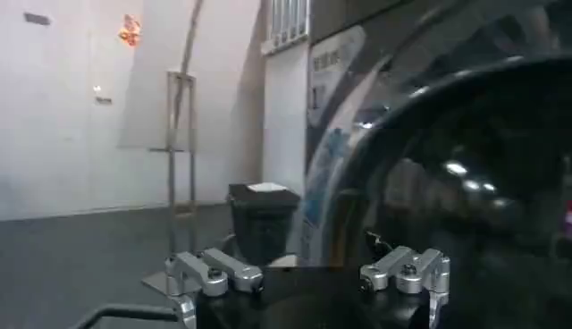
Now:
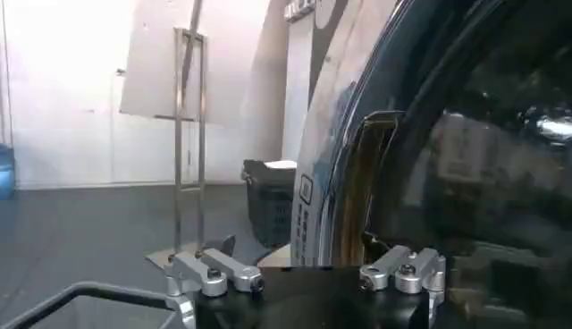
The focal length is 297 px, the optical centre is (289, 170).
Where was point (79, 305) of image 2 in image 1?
[104, 326]
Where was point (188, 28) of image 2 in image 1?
[179, 70]
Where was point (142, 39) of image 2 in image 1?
[138, 83]
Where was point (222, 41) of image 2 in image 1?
[208, 80]
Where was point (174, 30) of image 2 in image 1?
[167, 74]
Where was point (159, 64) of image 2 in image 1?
[153, 104]
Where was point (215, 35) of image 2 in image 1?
[203, 75]
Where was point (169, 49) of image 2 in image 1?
[162, 90]
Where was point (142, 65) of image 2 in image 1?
[138, 105]
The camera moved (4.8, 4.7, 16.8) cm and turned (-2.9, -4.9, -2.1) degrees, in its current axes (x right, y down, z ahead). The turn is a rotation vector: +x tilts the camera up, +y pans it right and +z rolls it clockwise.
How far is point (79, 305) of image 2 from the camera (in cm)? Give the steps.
In image 1: (104, 326)
Lens distortion: small
Corrected for the turn = (104, 326) rotated by (2.9, 4.9, 2.1) degrees = (136, 295)
Shift in x = 136 − 79 = 57 px
Pixels from centre = 136 − 289 = -153 px
Depth = (focal length × move right − pixels from centre × move ahead) / shift = (297 × 4.8 − (-153) × 16.8) / 57 = (1425.6 − (-2570.4)) / 57 = 3996 / 57 = 70.1 cm
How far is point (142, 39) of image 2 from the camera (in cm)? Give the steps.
In image 1: (138, 83)
Lens distortion: small
Corrected for the turn = (138, 83) rotated by (2.9, 4.9, 2.1) degrees = (170, 65)
Shift in x = 170 − 142 = 28 px
Pixels from centre = 170 − 289 = -119 px
Depth = (focal length × move right − pixels from centre × move ahead) / shift = (297 × 4.8 − (-119) × 16.8) / 28 = (1425.6 − (-1999.2)) / 28 = 3424.8 / 28 = 122.3 cm
